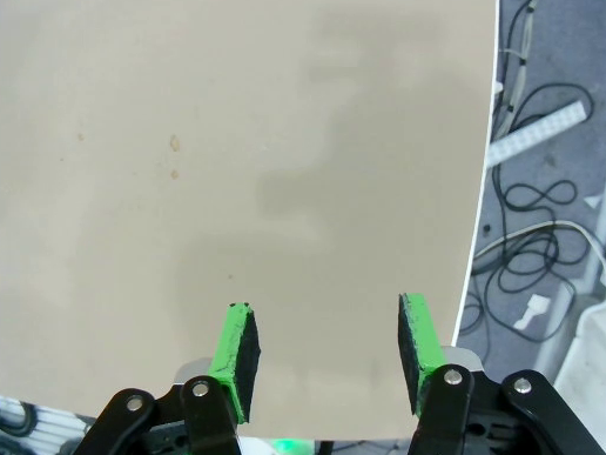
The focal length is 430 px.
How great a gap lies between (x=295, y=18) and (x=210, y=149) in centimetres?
10.6

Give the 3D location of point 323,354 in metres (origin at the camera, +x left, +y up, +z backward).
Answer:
(-0.017, -0.107, -0.349)

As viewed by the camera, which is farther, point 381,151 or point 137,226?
point 137,226

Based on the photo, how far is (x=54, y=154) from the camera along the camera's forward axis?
289mm

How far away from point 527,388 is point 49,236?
1.151 feet

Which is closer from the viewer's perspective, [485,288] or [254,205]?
[254,205]

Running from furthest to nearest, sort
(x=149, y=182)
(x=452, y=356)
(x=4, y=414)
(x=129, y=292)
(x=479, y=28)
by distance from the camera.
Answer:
(x=4, y=414) > (x=129, y=292) > (x=149, y=182) > (x=479, y=28) > (x=452, y=356)

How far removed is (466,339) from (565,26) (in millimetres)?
1084

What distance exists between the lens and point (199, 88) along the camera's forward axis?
0.272 metres

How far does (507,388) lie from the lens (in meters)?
0.093

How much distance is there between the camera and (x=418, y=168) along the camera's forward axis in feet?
0.950

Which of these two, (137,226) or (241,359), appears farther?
(137,226)

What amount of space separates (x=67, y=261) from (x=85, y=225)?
4.1cm

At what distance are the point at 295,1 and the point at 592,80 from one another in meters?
1.247

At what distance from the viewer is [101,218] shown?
0.307 meters

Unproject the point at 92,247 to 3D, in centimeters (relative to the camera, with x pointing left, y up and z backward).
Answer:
(17.1, -1.6, -31.6)

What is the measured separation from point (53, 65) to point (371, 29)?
0.232 meters

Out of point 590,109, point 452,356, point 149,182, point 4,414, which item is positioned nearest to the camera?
point 452,356

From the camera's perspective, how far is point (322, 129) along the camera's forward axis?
282mm

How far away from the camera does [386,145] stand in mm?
284

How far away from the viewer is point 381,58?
0.263 meters

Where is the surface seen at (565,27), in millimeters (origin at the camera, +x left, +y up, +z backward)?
(-778, 599, -1000)

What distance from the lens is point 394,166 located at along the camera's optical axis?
0.949 feet
